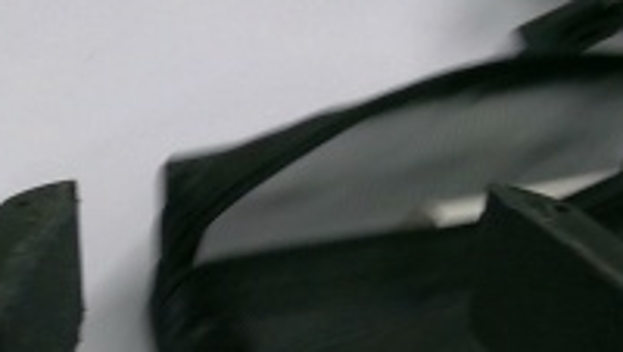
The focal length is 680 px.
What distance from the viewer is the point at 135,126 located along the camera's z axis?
0.26 metres

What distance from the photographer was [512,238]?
0.10 m

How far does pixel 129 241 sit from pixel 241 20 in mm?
142

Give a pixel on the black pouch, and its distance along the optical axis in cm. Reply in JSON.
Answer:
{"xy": [372, 278], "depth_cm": 14.8}

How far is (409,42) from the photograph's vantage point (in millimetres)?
336

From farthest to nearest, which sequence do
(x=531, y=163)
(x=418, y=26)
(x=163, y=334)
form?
(x=418, y=26) → (x=531, y=163) → (x=163, y=334)

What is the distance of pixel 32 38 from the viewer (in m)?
0.29

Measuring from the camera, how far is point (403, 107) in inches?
7.85

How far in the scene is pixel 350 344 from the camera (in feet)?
0.51

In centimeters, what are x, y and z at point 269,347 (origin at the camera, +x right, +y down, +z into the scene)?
(-0.9, 3.6, 14.3)

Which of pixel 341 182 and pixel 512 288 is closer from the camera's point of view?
pixel 512 288

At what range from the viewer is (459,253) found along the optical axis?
0.16m

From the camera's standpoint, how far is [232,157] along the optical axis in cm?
16.2

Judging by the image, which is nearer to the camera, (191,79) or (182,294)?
(182,294)

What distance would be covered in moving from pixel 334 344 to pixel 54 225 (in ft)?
0.27

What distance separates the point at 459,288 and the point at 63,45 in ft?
0.69

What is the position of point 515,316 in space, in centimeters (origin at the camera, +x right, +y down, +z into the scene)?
(2.7, 1.9, 9.6)

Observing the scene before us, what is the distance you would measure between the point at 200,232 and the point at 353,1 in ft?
0.74
